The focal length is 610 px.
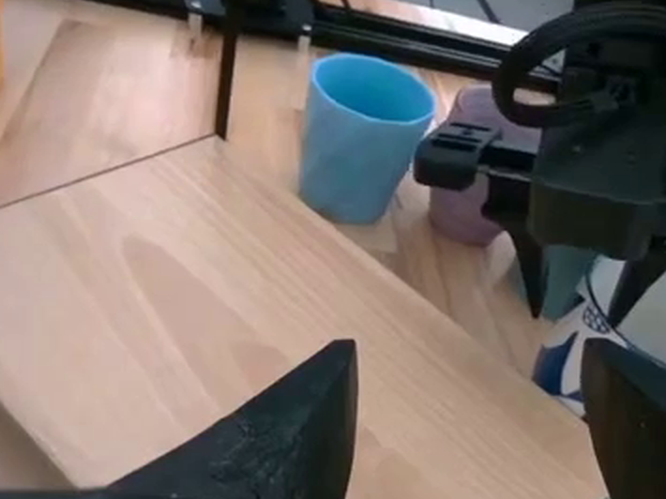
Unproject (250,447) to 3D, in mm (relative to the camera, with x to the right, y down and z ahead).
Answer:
(-9, 21, 67)

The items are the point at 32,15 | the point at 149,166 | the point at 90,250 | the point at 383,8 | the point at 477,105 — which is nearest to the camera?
the point at 90,250

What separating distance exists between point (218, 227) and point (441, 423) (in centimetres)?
17.1

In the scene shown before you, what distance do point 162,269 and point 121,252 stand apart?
24mm

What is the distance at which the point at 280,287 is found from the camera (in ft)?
1.13

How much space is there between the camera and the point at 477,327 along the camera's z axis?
1.371ft

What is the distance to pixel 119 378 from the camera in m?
0.29

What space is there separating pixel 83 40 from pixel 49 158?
173 mm

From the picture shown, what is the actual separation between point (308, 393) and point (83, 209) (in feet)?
1.01

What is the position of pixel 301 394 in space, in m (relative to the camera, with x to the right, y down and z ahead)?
(-0.004, 0.019, 0.082)

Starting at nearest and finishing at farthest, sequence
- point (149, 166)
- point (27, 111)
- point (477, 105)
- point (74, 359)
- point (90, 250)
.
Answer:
point (74, 359), point (90, 250), point (149, 166), point (477, 105), point (27, 111)

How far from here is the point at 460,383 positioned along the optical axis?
32.2 centimetres

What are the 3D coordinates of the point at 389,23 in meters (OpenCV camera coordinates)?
(0.069, -0.269, 0.725)

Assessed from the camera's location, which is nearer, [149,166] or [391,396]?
[391,396]

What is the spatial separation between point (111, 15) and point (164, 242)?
0.36m

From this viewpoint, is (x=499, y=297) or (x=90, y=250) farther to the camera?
(x=499, y=297)

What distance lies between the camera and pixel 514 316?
435mm

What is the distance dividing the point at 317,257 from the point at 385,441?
0.12 meters

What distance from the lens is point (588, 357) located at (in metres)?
0.10

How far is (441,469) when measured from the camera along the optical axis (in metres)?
0.28

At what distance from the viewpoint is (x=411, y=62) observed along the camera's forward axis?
2.284ft

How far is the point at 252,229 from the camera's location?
37.4 cm

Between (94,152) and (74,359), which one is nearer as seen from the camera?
(74,359)
